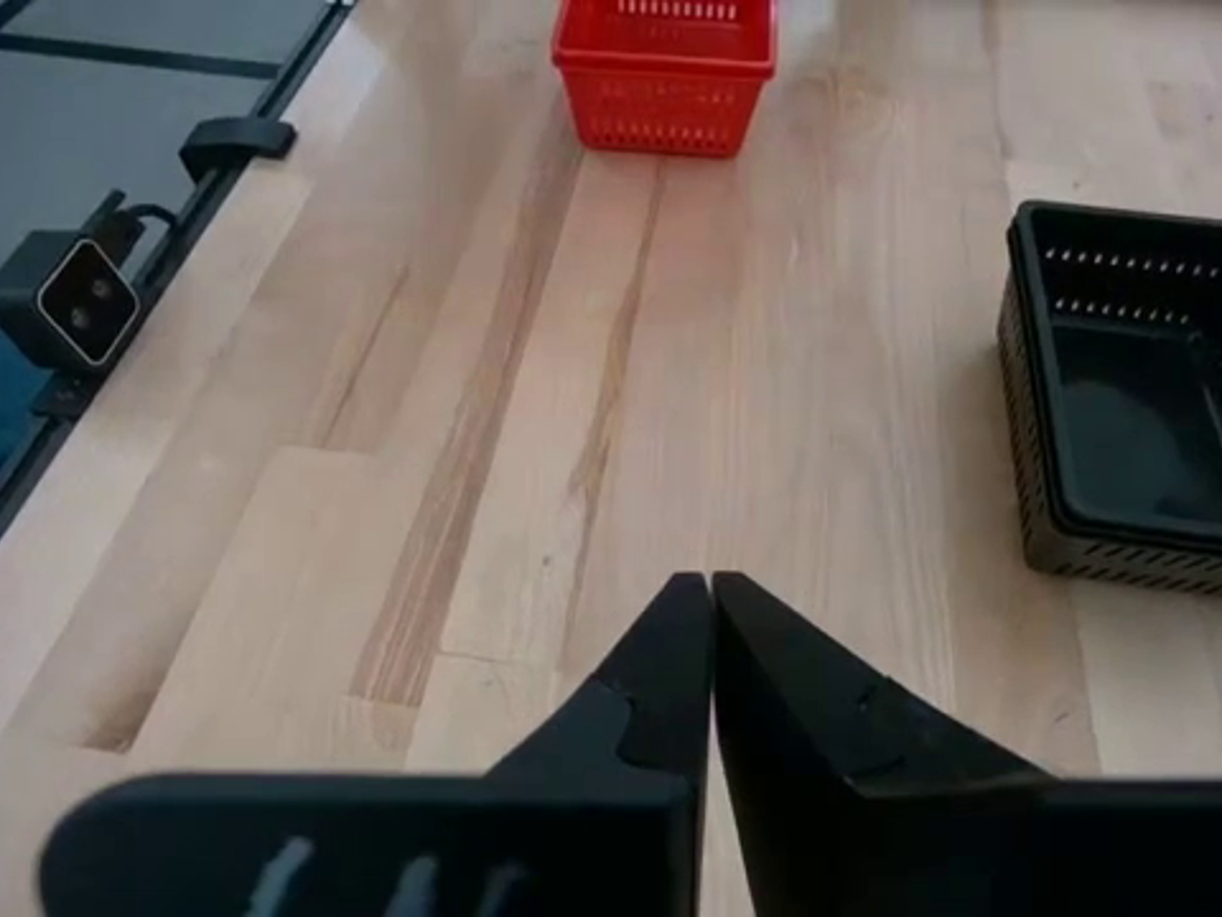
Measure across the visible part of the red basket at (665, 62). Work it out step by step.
True size ~ 10.3 cm
Edges: (563, 78), (770, 78)
Apparent size = 770 - 563 = 207 px
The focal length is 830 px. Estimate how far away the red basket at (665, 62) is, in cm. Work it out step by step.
Depth = focal length * true size / apparent size = 830 * 10.3 / 207 = 41.3 cm
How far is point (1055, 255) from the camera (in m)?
0.35
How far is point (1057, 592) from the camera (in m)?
0.31
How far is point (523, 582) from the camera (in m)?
0.31
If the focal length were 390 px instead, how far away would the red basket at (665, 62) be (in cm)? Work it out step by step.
Depth = focal length * true size / apparent size = 390 * 10.3 / 207 = 19.4 cm
